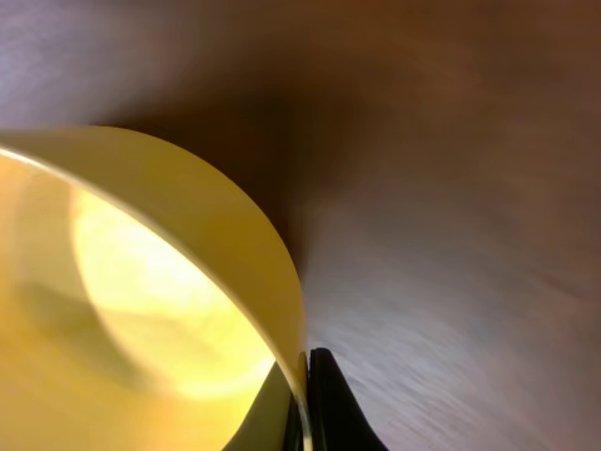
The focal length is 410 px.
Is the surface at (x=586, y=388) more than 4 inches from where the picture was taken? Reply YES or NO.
YES.

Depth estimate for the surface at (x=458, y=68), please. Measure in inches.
3.7 inches.

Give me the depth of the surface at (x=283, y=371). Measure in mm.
74 millimetres.

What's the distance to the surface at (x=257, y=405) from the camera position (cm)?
6.8 centimetres.

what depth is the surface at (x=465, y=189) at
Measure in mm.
107 millimetres.

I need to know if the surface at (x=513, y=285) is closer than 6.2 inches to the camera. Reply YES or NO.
YES.

